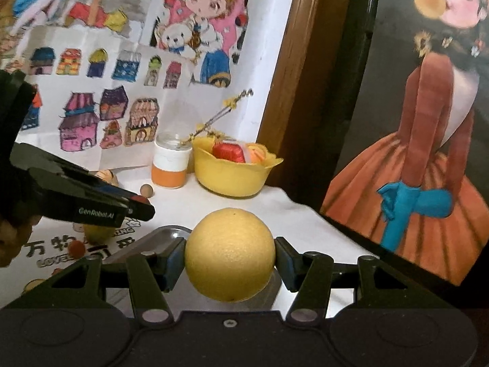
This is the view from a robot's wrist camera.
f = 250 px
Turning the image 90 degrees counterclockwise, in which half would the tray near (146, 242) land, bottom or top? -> Bottom.
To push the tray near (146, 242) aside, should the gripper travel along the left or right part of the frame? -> Left.
